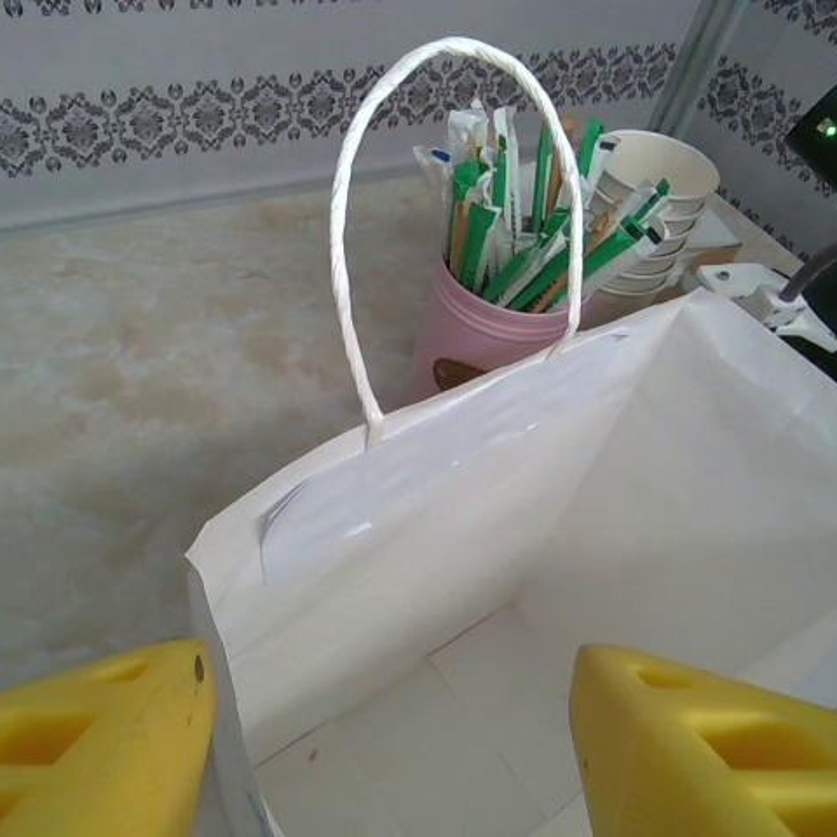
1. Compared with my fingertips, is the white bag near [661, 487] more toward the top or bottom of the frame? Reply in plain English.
The white bag near [661, 487] is nearer the top of the frame than the fingertips.
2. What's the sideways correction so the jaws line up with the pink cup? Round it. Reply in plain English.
I'd say 5 centimeters right.
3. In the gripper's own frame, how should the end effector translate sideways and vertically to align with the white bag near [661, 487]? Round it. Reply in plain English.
It's 12 centimeters right and 8 centimeters down.
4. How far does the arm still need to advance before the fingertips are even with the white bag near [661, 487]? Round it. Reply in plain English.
19 centimeters in the pointing direction.
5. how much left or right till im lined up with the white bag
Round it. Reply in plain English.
Looks like 12 centimeters right.
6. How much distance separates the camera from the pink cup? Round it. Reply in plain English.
That's 43 centimeters.
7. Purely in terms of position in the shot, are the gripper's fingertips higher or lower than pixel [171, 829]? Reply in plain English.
The gripper's fingertips are higher in the shot.
